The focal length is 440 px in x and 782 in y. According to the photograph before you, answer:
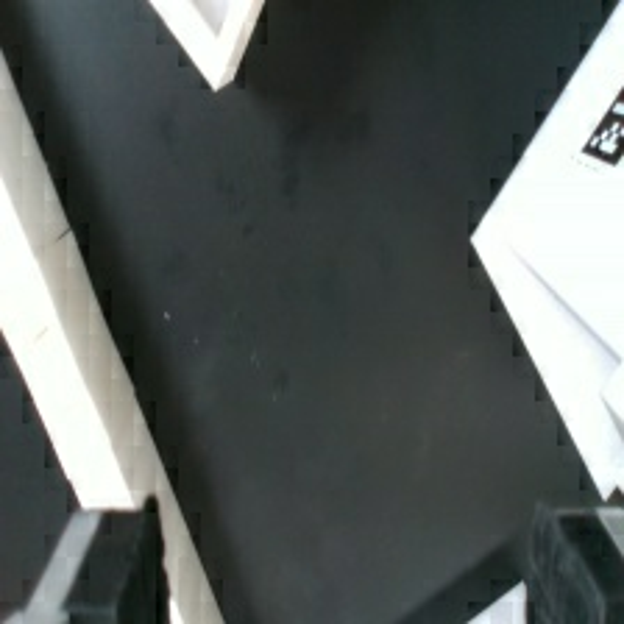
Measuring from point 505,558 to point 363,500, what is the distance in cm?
8.2

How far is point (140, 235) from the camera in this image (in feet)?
0.67

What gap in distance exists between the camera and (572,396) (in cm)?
22.6

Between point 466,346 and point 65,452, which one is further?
point 466,346

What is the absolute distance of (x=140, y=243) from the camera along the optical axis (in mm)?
203

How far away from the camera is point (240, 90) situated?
0.634 ft

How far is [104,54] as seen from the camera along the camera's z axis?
0.19 metres

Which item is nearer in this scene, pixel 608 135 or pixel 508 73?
pixel 608 135

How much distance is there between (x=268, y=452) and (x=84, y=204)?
4.25 inches

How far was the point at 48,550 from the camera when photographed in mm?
228

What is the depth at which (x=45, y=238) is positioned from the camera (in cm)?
18.4

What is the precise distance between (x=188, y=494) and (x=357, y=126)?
0.13 metres

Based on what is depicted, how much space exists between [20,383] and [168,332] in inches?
2.83

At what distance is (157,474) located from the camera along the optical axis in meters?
0.22

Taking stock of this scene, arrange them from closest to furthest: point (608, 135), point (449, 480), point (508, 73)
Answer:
point (608, 135), point (508, 73), point (449, 480)

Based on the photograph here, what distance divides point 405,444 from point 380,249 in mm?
61

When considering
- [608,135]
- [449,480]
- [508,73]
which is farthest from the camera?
[449,480]

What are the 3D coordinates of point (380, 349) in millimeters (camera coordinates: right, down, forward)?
(32, 12, 218)

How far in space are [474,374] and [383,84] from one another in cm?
9.4

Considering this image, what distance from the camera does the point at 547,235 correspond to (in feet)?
0.55

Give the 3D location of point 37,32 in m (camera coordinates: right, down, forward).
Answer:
(-0.118, -0.065, 0.186)

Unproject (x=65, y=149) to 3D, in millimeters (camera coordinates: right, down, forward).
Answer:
(-110, -39, 195)

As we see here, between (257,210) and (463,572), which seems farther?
(463,572)
